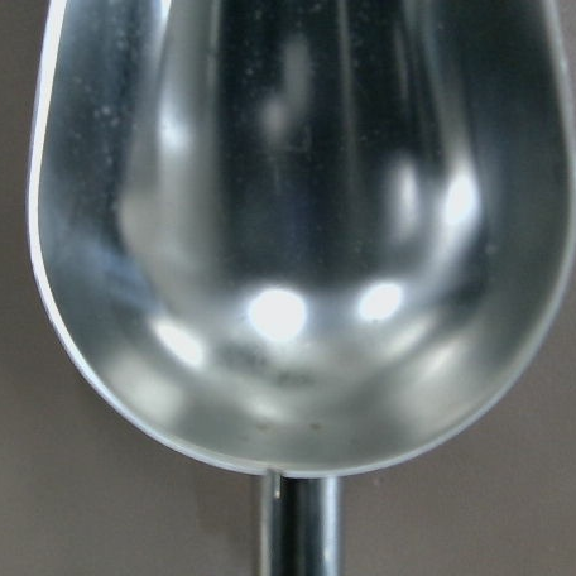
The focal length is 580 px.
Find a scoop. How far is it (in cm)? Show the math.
Location: (305, 207)
Opposite edges: (44, 302), (558, 302)
Span in pixels = 558 − 44 = 514 px
True span ≈ 11.9 cm
Distance from the camera = focal length × true span ÷ span in pixels = 580 × 11.9 ÷ 514 = 13.4 cm
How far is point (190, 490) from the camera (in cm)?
16.6
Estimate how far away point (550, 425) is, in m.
0.160
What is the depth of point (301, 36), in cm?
12.9
